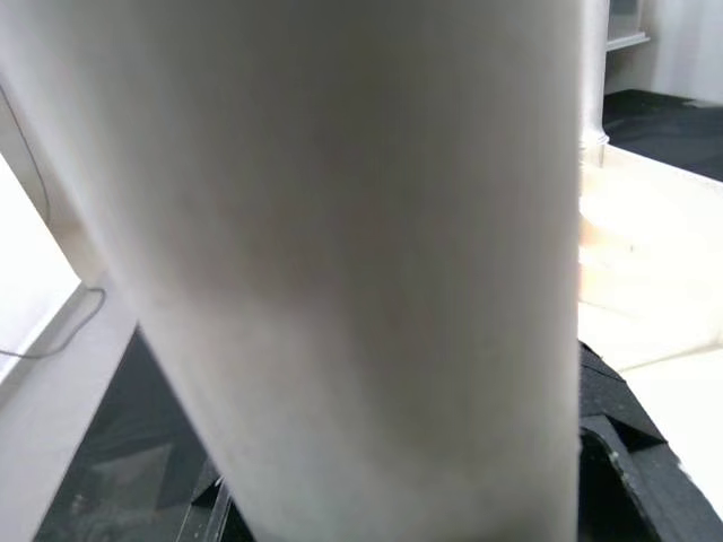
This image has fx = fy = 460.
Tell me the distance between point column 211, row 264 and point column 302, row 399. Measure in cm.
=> Best guess: 1.9 centimetres.
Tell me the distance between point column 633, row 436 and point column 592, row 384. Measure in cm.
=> Best guess: 0.9 centimetres.
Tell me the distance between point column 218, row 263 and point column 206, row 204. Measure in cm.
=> Best guess: 0.6 centimetres.
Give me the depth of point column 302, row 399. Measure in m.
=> Approximately 0.056 metres.
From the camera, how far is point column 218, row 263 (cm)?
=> About 5.0 centimetres from the camera.
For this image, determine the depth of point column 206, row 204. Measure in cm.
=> Somewhere near 4.8 centimetres.
